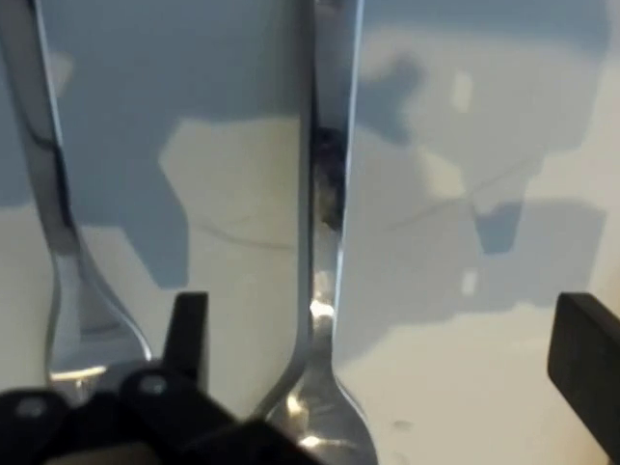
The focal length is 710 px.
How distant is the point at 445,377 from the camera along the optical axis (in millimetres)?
207

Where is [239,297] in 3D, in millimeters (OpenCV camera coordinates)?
(-18, 17, 180)

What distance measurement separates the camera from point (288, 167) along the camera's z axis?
0.168 m

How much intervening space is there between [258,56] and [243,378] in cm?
8.7

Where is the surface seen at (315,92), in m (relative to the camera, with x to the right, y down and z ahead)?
(0.001, -0.032, 0.161)

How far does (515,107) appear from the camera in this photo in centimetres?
17.3

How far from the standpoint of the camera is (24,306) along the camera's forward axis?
16.8cm

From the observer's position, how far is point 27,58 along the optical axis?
14.2 centimetres

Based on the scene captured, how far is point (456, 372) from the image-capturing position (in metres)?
0.207

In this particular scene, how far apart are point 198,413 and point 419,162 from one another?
92mm

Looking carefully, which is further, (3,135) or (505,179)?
(505,179)

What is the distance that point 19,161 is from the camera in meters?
0.152

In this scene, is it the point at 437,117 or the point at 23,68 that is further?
the point at 437,117

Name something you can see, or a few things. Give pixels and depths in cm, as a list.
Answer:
- silver spoon (333,90): 16.1 cm
- fork (39,158): 15.1 cm

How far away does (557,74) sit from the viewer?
0.172 meters

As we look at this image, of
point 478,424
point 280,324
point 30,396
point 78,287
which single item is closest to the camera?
point 30,396

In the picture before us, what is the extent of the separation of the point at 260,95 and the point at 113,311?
0.064m

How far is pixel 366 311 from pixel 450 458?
2.54 inches
